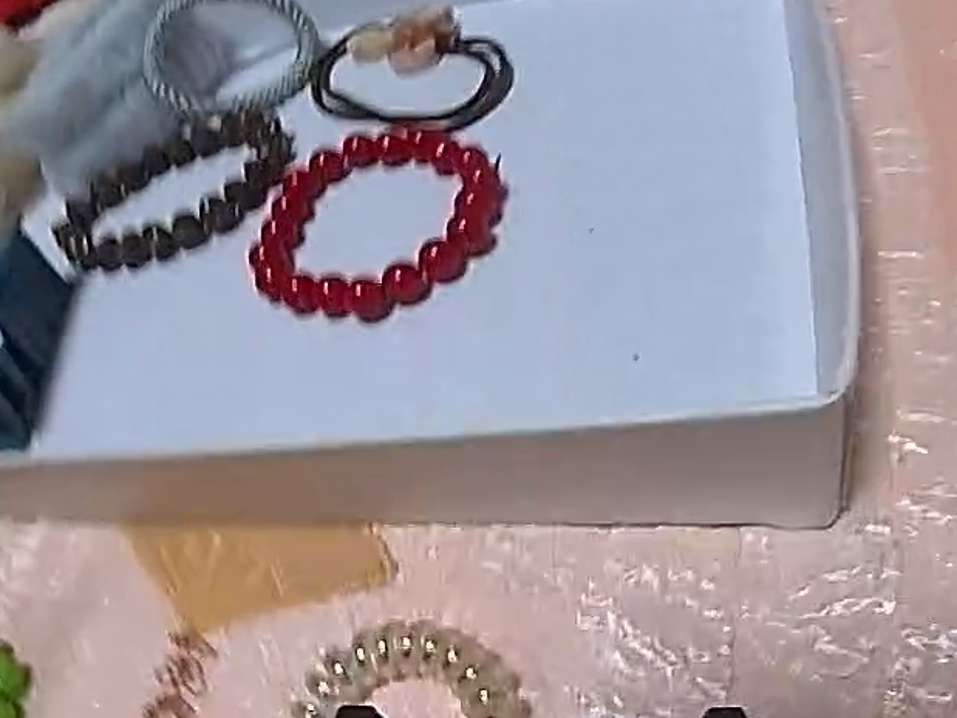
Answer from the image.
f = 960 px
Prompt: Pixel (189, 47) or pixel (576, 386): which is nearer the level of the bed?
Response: pixel (576, 386)

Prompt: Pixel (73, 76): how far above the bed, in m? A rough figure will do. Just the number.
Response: 0.04

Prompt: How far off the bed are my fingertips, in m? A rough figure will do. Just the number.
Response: 0.02

